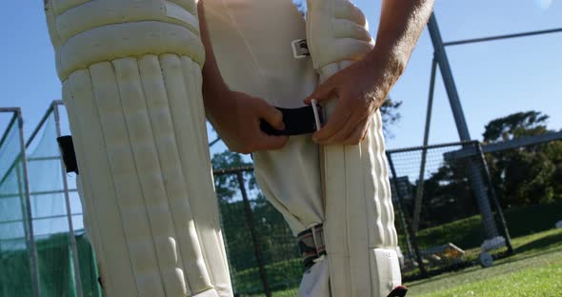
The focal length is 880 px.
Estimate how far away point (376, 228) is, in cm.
116.0
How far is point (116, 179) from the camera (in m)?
1.017
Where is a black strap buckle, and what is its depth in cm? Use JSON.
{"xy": [294, 122], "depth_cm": 121.8}
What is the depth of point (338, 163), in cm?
117.8
